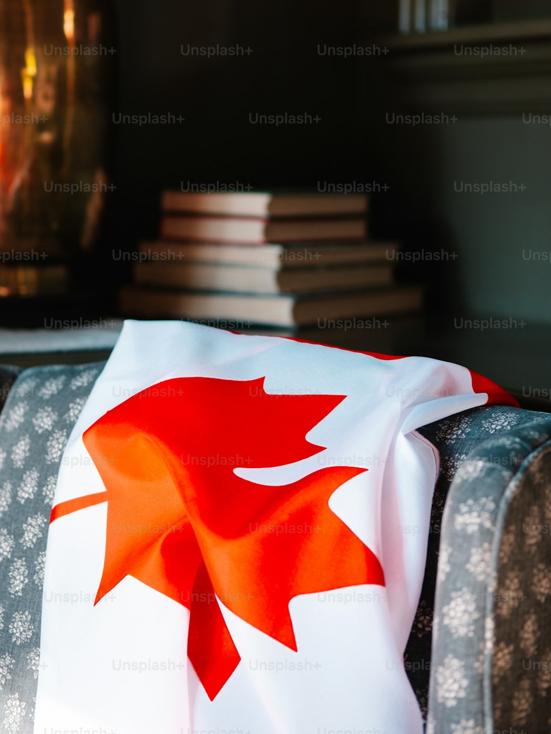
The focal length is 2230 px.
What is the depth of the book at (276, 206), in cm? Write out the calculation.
Edges: (160, 203), (367, 206)
True size ≈ 22.3 cm
Size in the image = √((367 − 160)² + (206 − 203)²) = 207 px
Depth = focal length × true size ÷ size in the image = 2230 × 22.3 ÷ 207 = 240.2 cm
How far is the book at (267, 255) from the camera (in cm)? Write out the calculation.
Edges: (138, 253), (397, 253)
True size ≈ 28.1 cm
Size in the image = 397 − 138 = 259 px
Depth = focal length × true size ÷ size in the image = 2230 × 28.1 ÷ 259 = 241.9 cm
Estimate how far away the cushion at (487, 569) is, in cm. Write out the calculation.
Edges: (479, 409), (477, 733)
True size ≈ 27.8 cm
Size in the image = √((479 − 477)² + (733 − 409)²) = 324 px
Depth = focal length × true size ÷ size in the image = 2230 × 27.8 ÷ 324 = 191.3 cm
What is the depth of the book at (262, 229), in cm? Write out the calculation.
Edges: (160, 230), (366, 232)
True size ≈ 22.3 cm
Size in the image = √((366 − 160)² + (232 − 230)²) = 206 px
Depth = focal length × true size ÷ size in the image = 2230 × 22.3 ÷ 206 = 241.4 cm
